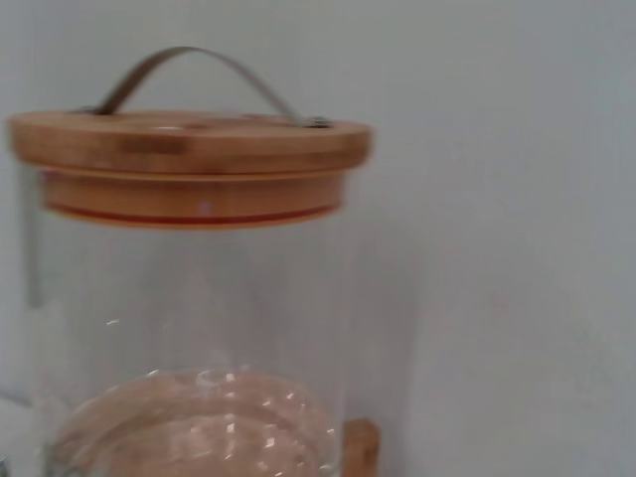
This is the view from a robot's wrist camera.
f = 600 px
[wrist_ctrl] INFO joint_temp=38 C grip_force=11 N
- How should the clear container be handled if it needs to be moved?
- Gently, supporting its body
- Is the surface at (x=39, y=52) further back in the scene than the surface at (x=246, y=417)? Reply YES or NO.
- YES.
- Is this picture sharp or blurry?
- The picture is blurry, with soft edges and little fine detail.
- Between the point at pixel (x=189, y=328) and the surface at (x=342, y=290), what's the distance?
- 139 mm.
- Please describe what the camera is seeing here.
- A clear, cylindrical container with a wooden-looking lid and a curved strap handle stands in front of a plain, pale wall. A round, light-brown shape shows through its lower part, and a small piece of something brown is visible just to the right of its base.
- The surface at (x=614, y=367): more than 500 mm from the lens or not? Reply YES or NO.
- NO.
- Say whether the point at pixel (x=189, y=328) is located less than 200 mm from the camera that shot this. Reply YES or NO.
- NO.
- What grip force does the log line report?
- The log line reports a grip force of 11 N.
